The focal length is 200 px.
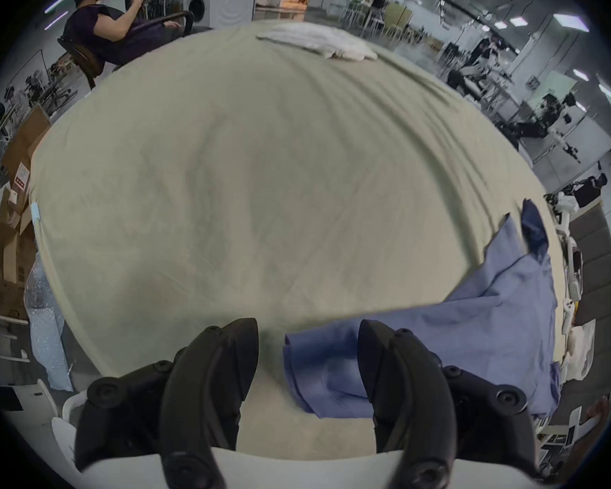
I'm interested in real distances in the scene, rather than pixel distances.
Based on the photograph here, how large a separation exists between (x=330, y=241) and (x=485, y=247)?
21.6 centimetres

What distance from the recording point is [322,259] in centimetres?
14.3

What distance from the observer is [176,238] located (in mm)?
127

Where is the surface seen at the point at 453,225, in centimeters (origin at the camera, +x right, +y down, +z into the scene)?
(16.6, -2.0, 18.2)

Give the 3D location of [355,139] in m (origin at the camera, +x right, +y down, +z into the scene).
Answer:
(0.056, -0.118, 0.197)

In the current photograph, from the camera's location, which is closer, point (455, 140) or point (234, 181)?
point (234, 181)

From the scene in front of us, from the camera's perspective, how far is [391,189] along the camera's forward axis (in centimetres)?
18.0

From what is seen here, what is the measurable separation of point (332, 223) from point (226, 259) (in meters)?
0.09

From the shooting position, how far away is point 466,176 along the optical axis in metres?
0.23

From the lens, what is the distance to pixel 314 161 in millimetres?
174

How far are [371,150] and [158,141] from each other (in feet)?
0.77

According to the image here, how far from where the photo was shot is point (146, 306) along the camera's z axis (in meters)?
0.11

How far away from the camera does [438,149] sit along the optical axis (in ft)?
0.76

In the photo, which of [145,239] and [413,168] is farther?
[413,168]

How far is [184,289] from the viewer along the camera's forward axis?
0.385 feet

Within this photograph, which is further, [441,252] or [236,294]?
[441,252]

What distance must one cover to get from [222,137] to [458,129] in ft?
1.47

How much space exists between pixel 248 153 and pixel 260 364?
0.561 ft

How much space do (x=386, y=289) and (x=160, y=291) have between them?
0.548 ft

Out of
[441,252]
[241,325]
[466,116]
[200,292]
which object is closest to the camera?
[241,325]

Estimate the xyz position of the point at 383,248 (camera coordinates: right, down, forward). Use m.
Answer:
(0.064, 0.004, 0.155)

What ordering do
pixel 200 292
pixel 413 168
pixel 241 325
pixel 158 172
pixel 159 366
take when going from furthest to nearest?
pixel 413 168, pixel 158 172, pixel 200 292, pixel 241 325, pixel 159 366

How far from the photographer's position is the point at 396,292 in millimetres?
144
